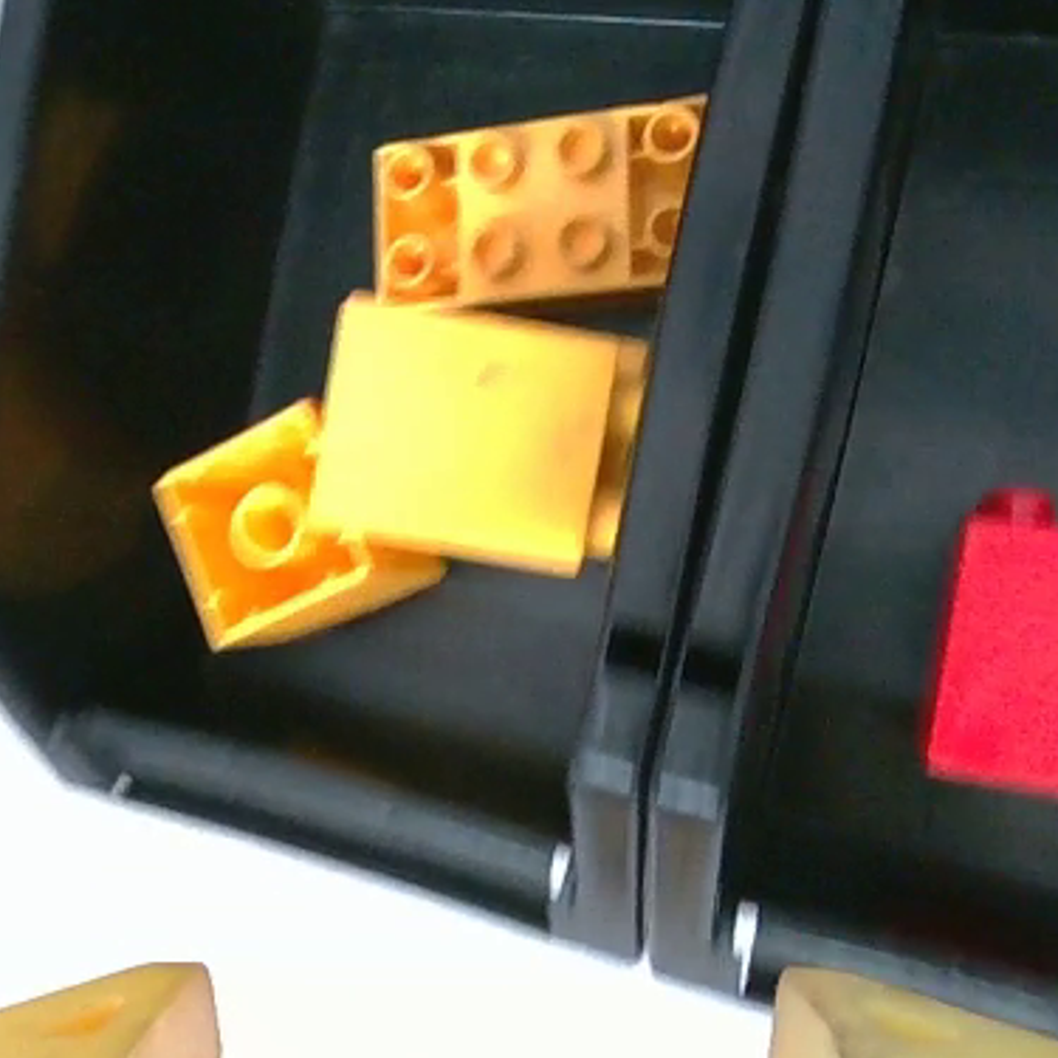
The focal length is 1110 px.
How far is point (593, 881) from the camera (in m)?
0.161
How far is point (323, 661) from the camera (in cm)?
23.3
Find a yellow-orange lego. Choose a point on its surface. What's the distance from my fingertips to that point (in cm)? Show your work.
Where the fingertips would meet: pixel (495, 1020), depth ~ 9.4 cm
Yellow-orange lego: pixel (557, 207), depth ~ 19.7 cm
Forward = object depth - fingertip depth = 19.7 - 9.4 = 10.3 cm
Right of the fingertips ~ 1.2 cm
Down from the fingertips ~ -10.8 cm
Total distance = sqrt(forward**2 + right**2 + down**2) = sqrt(10.3**2 + 1.2**2 + (-10.8)**2) = 15.0 cm
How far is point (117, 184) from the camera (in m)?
0.186
